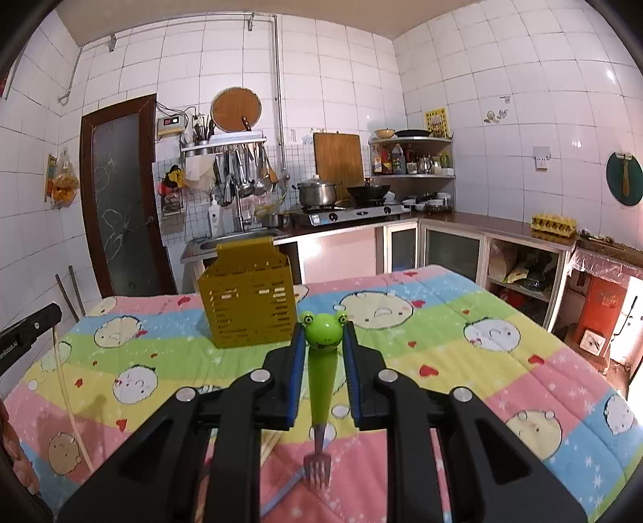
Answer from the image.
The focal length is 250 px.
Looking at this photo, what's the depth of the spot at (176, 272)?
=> 154.9 cm.
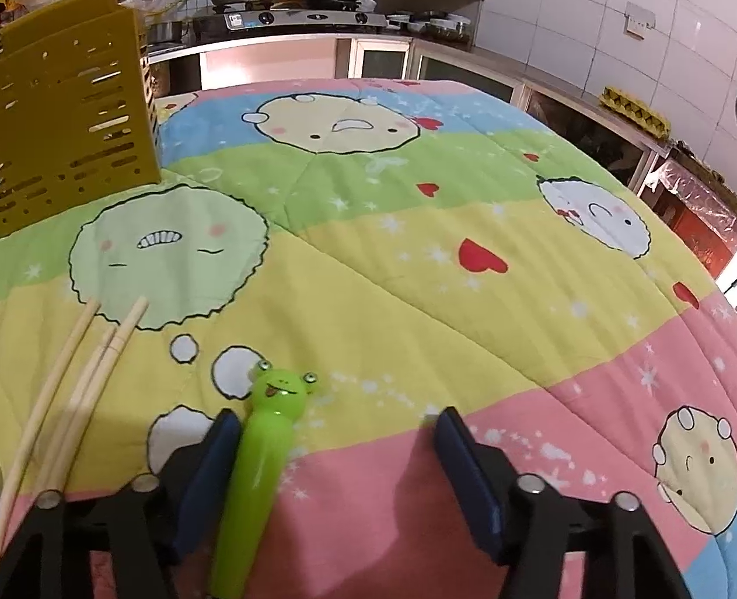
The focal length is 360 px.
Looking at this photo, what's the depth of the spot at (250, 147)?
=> 24.1 cm.
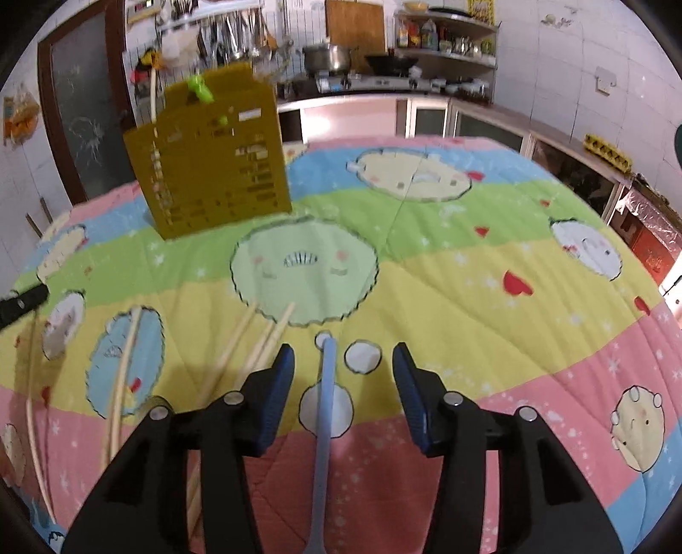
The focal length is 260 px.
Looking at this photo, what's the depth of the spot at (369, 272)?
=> 18.9 cm.
